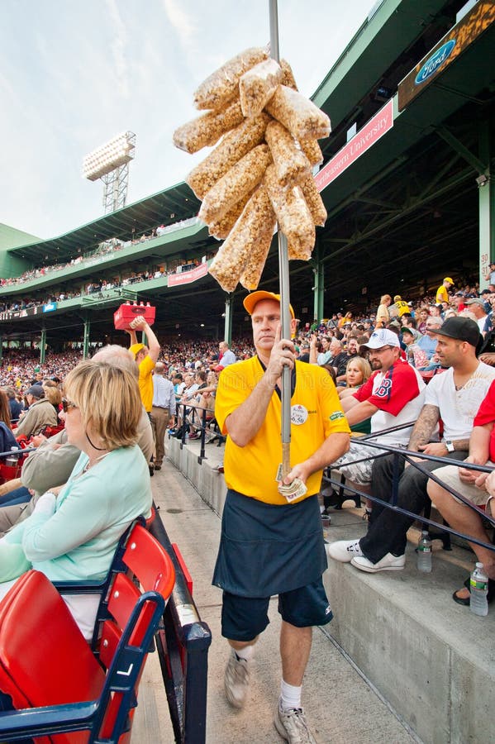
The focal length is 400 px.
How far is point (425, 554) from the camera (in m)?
2.387
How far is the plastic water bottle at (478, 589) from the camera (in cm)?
193.6
